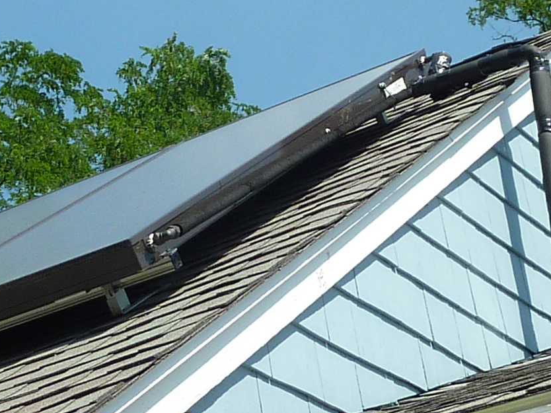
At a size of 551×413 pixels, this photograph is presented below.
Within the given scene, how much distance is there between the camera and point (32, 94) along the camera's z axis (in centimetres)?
3402

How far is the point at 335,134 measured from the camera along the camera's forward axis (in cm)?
721

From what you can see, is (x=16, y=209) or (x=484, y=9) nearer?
(x=16, y=209)

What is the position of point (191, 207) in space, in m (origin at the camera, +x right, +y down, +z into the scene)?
(-0.35, 0.01, 5.87)

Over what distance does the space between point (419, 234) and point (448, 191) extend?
0.37 meters

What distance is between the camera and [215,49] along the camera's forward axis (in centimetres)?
3337

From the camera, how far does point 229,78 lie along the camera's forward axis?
33.3 meters

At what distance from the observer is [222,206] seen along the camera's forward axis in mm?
6199

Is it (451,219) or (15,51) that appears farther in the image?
(15,51)

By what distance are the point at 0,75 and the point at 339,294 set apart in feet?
96.1

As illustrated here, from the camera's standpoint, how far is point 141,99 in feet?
108

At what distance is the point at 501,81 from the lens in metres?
7.80

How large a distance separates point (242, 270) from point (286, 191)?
4.74ft

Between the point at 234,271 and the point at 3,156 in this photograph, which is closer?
the point at 234,271

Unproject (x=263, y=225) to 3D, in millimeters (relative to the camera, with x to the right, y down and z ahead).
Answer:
(-57, 88, 6513)

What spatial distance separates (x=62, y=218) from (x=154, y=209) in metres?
1.24

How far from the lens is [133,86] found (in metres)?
33.4

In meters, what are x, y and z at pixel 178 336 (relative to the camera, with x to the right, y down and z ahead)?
(-0.35, 0.46, 5.03)

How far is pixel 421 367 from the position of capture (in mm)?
6412

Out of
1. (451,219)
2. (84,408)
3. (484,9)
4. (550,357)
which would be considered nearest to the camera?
(84,408)

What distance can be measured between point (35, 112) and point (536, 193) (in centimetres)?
2605

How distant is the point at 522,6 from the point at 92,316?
79.5 ft

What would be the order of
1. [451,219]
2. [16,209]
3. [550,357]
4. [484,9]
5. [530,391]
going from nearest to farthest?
[530,391] < [550,357] < [451,219] < [16,209] < [484,9]
